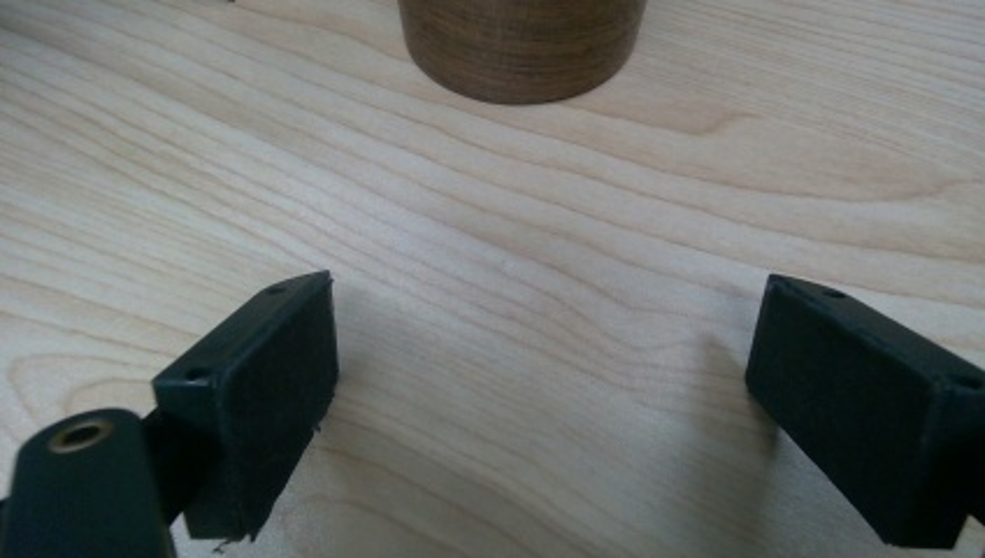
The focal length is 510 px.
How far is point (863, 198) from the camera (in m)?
0.122
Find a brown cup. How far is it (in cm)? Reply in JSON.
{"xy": [512, 52], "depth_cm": 12.1}
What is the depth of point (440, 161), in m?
0.128
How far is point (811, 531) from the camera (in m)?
0.089
